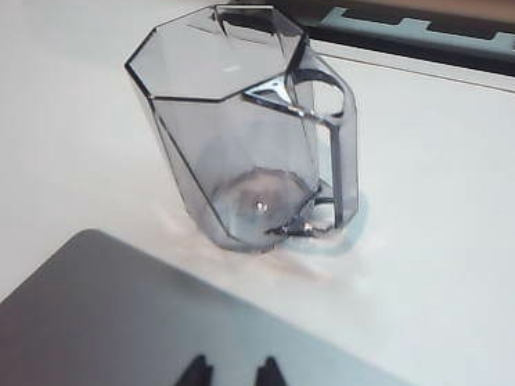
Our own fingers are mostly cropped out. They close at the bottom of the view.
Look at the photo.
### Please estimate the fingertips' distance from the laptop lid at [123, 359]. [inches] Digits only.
7.1

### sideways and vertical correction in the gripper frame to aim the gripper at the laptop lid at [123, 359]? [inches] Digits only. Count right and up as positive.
-2.5, -5.1

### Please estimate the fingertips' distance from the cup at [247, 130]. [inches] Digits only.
6.6

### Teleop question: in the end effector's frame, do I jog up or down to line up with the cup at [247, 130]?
down

